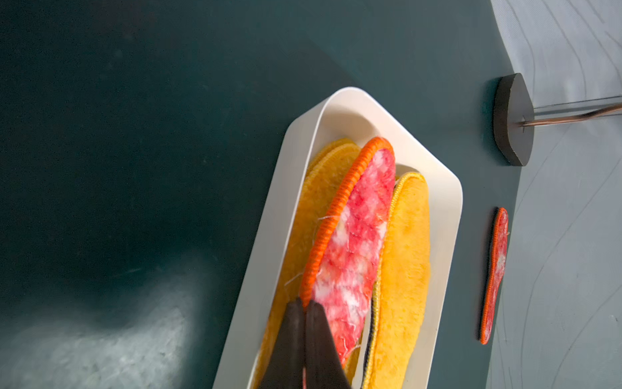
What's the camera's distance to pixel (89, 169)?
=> 8.3 cm.
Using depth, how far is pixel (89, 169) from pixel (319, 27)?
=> 13.9 cm.
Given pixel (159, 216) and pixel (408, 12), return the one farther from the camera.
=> Pixel (408, 12).
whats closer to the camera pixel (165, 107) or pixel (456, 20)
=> Pixel (165, 107).
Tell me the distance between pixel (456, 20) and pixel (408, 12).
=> 10.3 cm.
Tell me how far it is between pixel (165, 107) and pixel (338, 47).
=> 11.5 cm.
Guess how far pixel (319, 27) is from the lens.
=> 14.0 cm.
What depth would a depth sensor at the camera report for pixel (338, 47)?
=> 15.1 cm.
